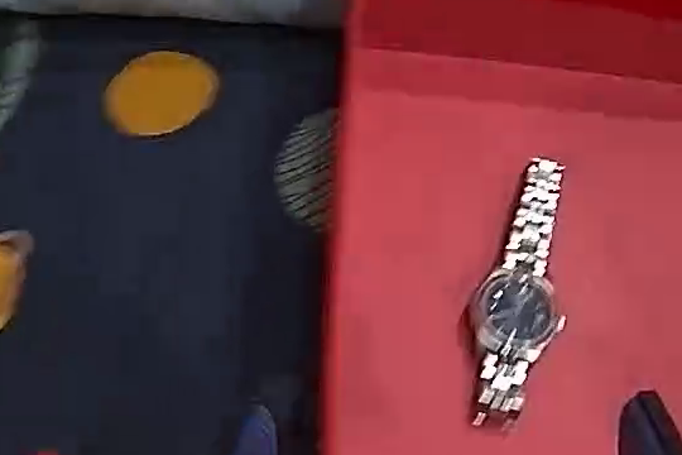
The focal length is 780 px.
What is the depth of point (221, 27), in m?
0.257
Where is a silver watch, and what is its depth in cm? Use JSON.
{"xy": [515, 317], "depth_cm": 20.7}
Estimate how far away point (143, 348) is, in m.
0.193
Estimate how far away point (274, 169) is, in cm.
23.0
